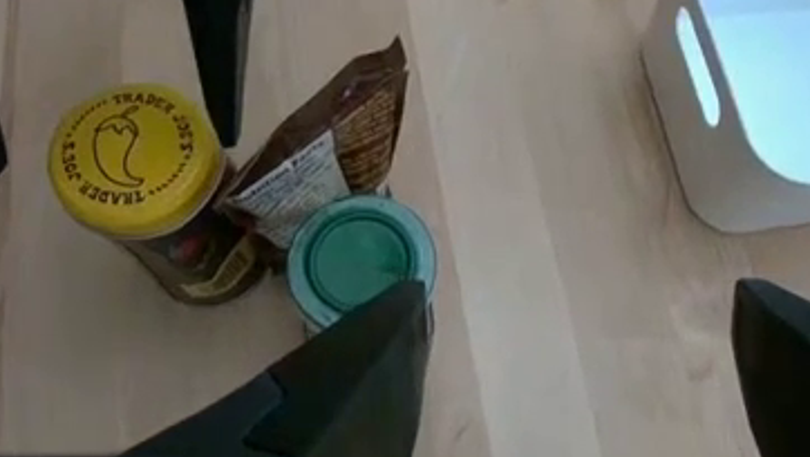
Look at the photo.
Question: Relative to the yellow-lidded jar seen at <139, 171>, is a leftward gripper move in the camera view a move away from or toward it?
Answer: Toward.

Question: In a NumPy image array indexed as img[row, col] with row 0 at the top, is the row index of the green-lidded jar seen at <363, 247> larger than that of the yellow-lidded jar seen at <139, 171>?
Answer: Yes.

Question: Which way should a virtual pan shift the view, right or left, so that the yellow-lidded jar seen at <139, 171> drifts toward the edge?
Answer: Right.

